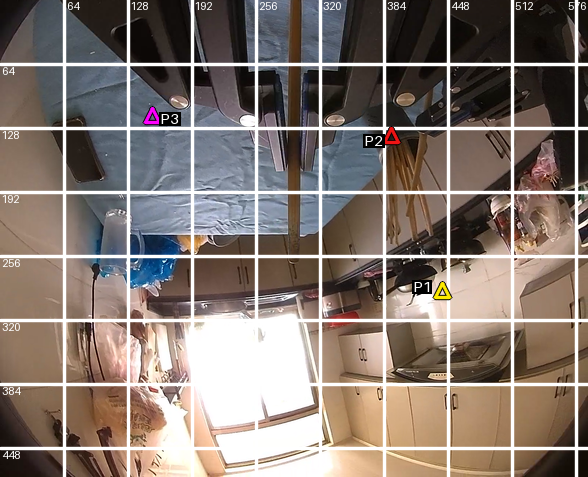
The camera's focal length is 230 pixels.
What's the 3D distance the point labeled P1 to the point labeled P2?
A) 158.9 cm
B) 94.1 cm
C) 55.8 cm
A)
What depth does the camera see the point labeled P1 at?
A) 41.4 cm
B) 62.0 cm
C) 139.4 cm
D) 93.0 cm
C)
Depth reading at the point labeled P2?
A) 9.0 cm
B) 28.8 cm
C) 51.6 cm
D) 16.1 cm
B)
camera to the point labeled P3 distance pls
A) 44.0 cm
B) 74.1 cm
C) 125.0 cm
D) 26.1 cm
D)
